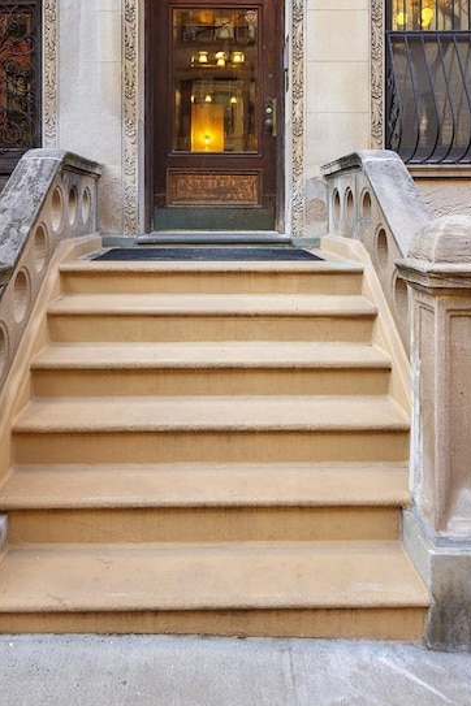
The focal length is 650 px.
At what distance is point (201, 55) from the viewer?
6.28m

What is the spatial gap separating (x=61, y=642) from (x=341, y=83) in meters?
5.01

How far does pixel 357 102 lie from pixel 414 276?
3548 mm

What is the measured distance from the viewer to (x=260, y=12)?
6.17 meters

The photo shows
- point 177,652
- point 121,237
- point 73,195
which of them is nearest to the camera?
point 177,652

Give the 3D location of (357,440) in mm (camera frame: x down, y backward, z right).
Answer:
(437, -3474, 634)

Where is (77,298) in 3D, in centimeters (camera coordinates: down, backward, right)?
(-37, -427, -103)

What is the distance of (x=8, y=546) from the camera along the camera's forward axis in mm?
3205

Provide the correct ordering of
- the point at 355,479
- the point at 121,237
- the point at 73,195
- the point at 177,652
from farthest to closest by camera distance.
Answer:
1. the point at 121,237
2. the point at 73,195
3. the point at 355,479
4. the point at 177,652

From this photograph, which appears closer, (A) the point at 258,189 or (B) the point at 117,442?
(B) the point at 117,442

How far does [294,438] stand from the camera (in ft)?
11.4

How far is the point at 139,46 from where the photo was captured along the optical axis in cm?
588

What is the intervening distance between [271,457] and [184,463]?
45 cm

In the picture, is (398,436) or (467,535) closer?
(467,535)

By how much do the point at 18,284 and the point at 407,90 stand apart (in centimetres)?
419

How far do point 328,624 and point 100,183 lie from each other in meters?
4.46

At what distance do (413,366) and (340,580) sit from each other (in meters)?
0.99

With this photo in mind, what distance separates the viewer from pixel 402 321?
11.8ft

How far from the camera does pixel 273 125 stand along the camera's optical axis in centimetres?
632

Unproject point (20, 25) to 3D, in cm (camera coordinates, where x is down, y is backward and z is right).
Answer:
(-331, -621, -218)

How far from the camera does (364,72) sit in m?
5.76

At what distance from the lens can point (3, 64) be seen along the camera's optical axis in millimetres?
6287

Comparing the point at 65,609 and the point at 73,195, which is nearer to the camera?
the point at 65,609
